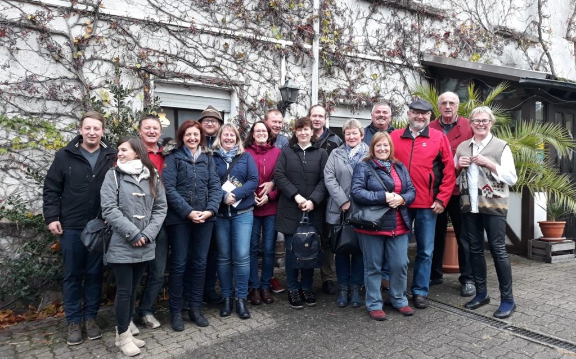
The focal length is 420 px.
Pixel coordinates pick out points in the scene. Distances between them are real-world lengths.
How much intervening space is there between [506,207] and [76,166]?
4039 millimetres

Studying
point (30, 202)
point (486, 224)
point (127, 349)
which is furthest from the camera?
point (30, 202)

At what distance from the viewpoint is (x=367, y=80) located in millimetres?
7602

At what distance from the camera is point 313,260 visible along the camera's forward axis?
429 cm

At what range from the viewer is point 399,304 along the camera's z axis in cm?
428

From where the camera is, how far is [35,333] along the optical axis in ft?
13.5

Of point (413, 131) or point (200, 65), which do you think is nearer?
point (413, 131)

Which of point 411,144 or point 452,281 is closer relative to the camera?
point 411,144

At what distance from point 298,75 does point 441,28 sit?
3.46 metres

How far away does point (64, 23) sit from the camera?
17.0 feet

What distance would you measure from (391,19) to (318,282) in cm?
513

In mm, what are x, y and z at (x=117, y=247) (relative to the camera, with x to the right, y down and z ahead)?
(-1381, 550, 3432)

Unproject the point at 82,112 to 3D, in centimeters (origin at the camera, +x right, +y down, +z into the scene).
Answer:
(-256, -83, 528)

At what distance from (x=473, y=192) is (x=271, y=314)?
2.38m

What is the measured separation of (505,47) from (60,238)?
365 inches

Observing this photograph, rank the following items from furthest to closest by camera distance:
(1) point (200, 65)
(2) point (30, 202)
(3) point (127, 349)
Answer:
(1) point (200, 65), (2) point (30, 202), (3) point (127, 349)

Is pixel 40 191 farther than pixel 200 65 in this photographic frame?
No

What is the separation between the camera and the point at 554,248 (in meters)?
6.43

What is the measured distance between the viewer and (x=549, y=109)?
724cm

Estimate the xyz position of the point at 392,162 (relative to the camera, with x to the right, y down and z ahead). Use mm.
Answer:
(1034, -170, 4188)

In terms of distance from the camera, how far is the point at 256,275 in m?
4.68

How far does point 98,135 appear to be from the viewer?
12.6 ft

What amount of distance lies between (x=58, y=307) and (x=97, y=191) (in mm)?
1862
